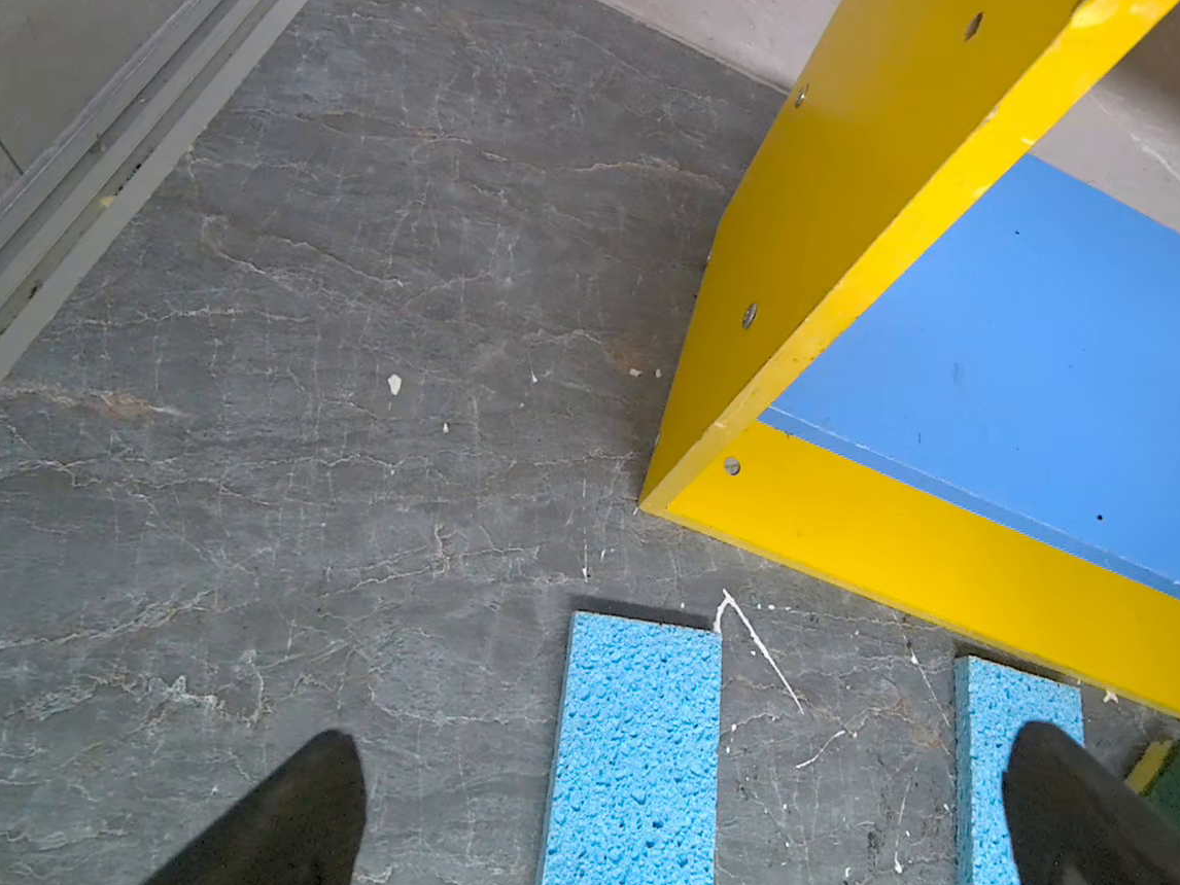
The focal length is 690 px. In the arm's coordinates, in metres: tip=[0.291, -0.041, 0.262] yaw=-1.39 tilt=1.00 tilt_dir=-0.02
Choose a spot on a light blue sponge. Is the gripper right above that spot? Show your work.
Light blue sponge: pixel (629, 777)
Spot straight below the gripper: (505, 785)
Gap right in the picture ≈ 0.052 m
Gap up in the picture ≈ 0.003 m
Picture right, in the arm's axes = (cos(yaw), sin(yaw)) = (cos(-1.39), sin(-1.39)) = (0.180, -0.984)
Picture up, in the arm's axes = (-sin(yaw), cos(yaw)) = (0.984, 0.180)
Move = gap right × picture right + gap up × picture up = 0.052 × (0.180, -0.984) + 0.003 × (0.984, 0.180) = (0.012, -0.051) m
Goal = tip + move = (0.291, -0.041) + (0.012, -0.051) = (0.303, -0.092) m
Length of the move = √(0.012² + (-0.051)²) = 0.052 m
Lined up (within 0.02 m)? 0.052 ≥ 0.02, so no
